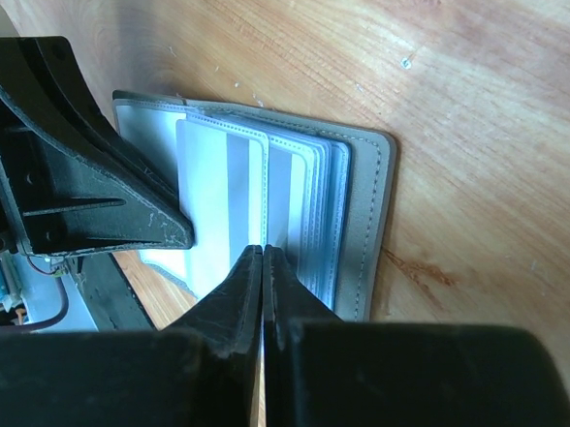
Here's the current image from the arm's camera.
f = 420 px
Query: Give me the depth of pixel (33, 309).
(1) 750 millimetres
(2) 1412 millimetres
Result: (1) 750 millimetres
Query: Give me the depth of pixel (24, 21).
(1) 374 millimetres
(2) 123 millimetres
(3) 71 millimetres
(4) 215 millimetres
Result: (1) 374 millimetres
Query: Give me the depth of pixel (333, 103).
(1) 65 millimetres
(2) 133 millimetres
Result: (2) 133 millimetres
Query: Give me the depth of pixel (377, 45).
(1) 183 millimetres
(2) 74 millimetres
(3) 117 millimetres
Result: (3) 117 millimetres
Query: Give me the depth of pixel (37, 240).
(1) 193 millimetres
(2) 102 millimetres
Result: (1) 193 millimetres
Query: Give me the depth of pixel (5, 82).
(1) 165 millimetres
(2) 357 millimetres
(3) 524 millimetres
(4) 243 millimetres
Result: (1) 165 millimetres
